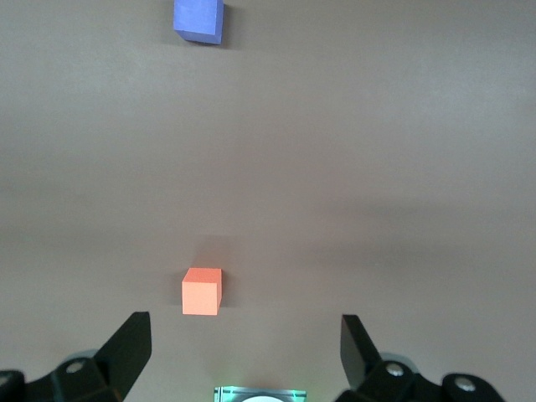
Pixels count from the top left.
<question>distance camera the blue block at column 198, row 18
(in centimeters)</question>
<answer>Around 45.8 centimeters</answer>
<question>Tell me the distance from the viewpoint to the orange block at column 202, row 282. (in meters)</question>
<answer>Around 0.565 meters</answer>
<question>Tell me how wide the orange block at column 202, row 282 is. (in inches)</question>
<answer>Around 2.7 inches</answer>
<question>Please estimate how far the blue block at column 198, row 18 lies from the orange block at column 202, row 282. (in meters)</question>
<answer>Around 0.416 meters</answer>
